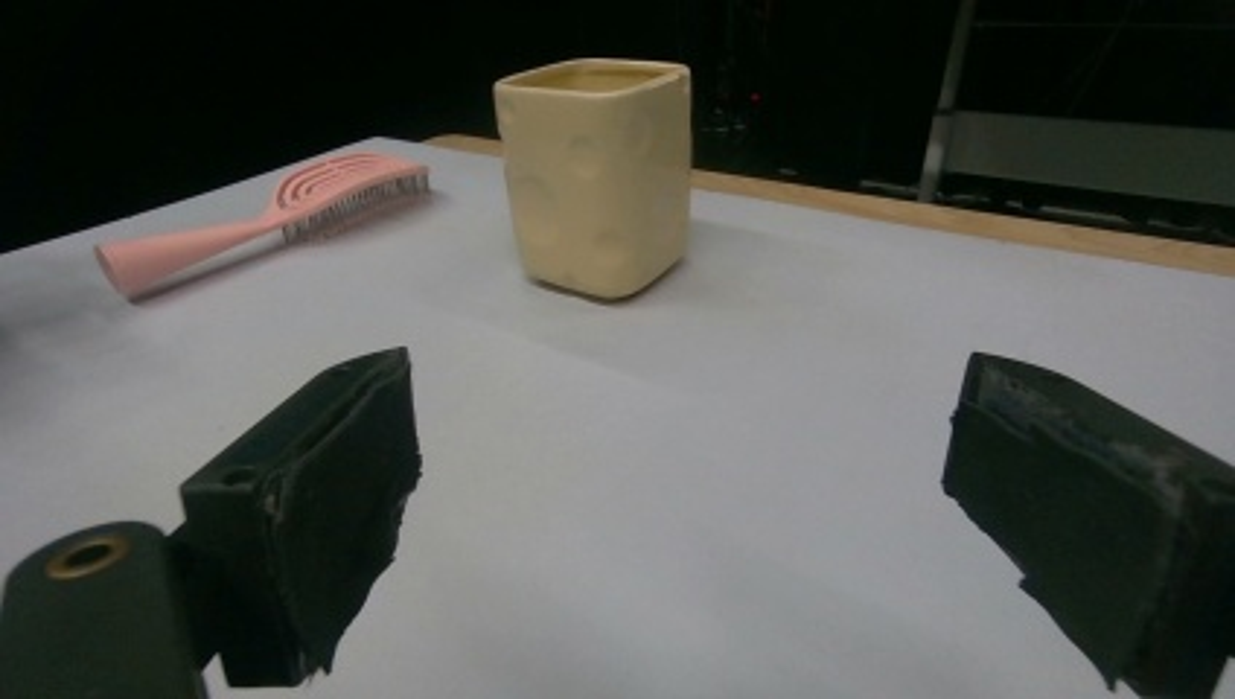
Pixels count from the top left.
the cup z distance from camera (m) = 0.30
the brush observed depth (m) = 0.41
the cup est. width (m) = 0.10
